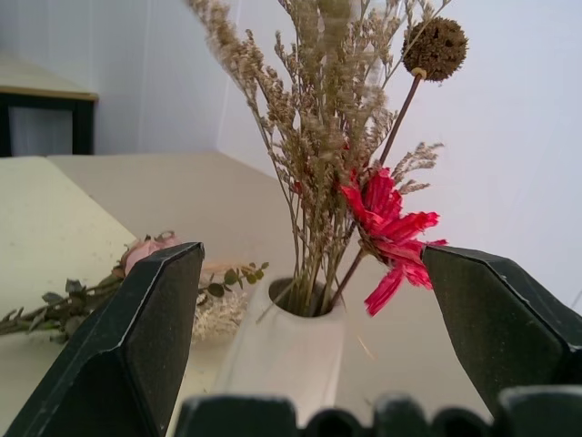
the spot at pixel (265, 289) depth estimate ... 171 millimeters.
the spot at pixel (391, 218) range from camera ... 141 millimeters.
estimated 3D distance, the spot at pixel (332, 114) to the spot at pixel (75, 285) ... 342 millimeters.
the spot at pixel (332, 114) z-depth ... 131 millimeters.
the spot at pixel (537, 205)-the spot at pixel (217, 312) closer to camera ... The spot at pixel (217, 312).
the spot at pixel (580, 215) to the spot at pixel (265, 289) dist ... 532 millimeters.
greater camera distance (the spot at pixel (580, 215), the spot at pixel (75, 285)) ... The spot at pixel (580, 215).
